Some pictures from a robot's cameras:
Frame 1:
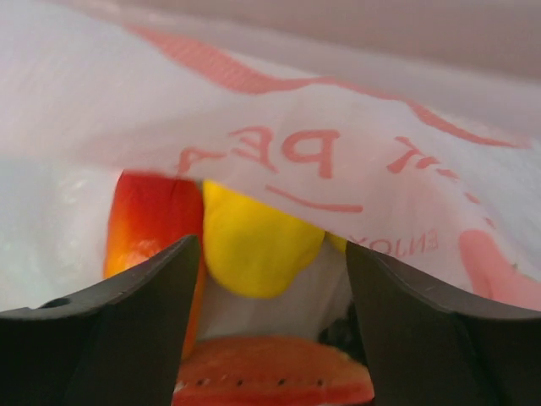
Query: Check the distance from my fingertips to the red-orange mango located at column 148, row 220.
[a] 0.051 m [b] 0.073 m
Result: b
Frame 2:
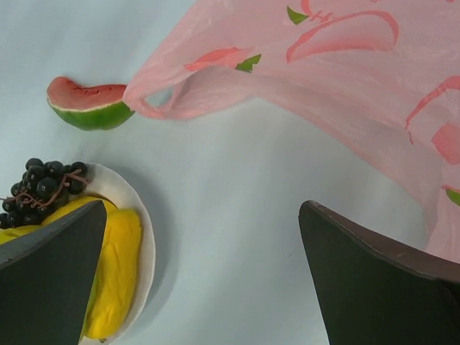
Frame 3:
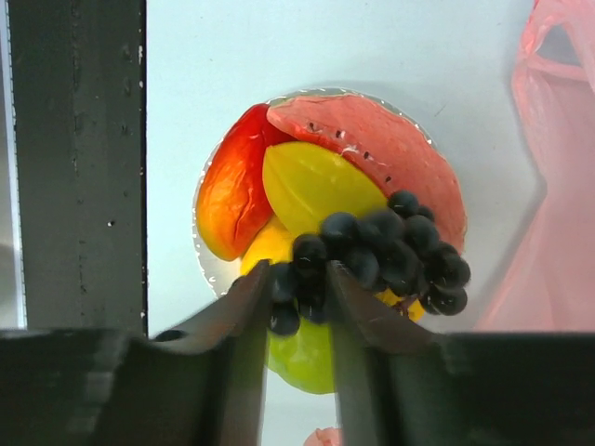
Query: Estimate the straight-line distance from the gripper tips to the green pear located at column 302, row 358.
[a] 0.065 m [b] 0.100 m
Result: a
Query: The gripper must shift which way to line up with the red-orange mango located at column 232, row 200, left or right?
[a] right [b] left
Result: b
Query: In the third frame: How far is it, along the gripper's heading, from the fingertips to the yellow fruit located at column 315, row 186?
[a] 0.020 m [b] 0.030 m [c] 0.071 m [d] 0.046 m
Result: c
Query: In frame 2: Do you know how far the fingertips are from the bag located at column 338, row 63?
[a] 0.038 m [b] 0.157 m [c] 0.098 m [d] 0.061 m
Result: b
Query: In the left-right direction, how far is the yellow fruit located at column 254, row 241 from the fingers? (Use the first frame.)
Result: left: 0.010 m
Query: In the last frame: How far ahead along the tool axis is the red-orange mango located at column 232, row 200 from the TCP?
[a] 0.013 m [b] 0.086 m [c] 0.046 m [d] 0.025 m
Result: b
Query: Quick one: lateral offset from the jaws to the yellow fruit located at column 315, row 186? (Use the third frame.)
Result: right: 0.009 m
